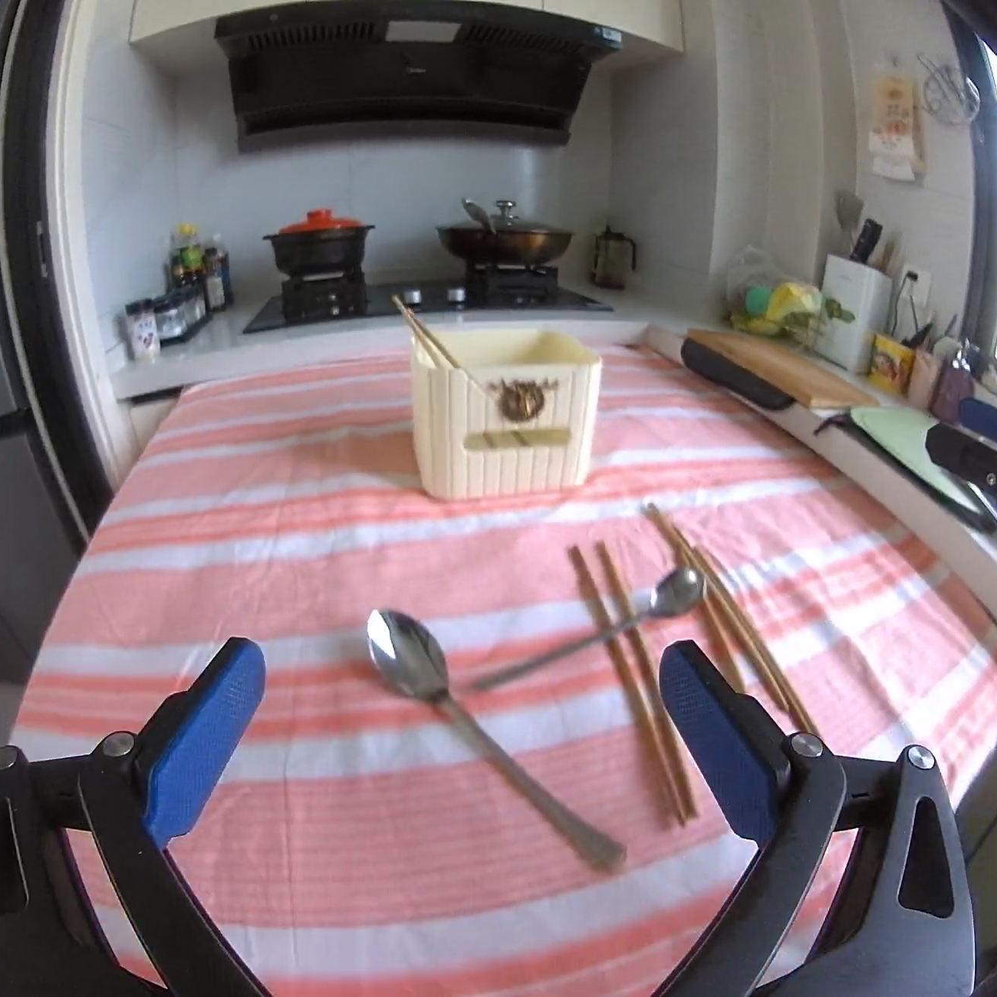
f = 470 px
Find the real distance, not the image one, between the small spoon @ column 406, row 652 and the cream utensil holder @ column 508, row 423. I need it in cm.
21.2
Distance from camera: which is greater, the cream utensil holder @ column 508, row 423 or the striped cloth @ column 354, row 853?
cream utensil holder
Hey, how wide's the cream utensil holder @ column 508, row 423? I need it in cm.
16.0
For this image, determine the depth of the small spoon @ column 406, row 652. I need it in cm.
27.1
